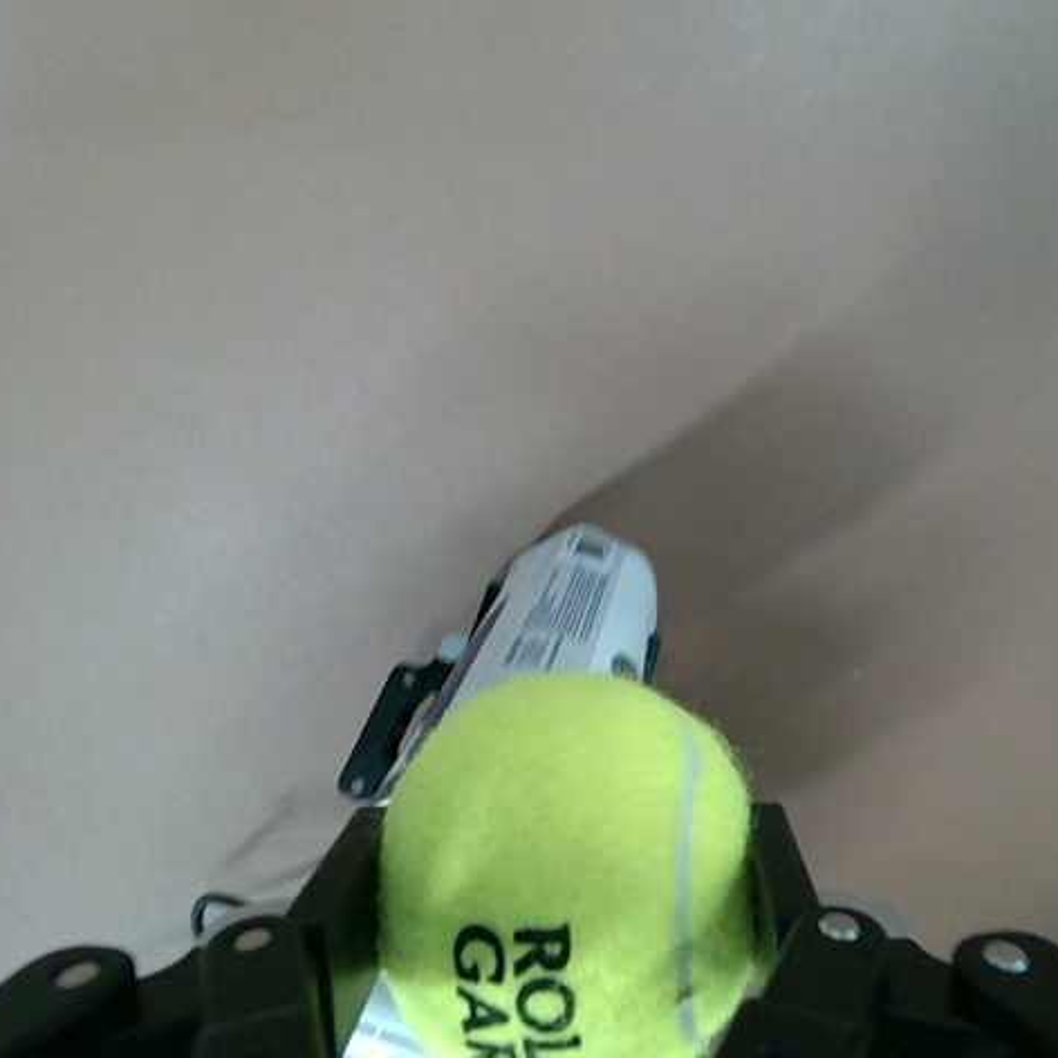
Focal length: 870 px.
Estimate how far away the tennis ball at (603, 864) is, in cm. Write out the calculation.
True span ≈ 5.8 cm
Edges: (379, 864), (752, 864)
Apparent span = 752 − 379 = 373 px
Distance = focal length × true span / apparent span = 870 × 5.8 / 373 = 13.5 cm
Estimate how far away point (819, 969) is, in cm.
10.3
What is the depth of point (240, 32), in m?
0.340
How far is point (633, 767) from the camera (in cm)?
13.1
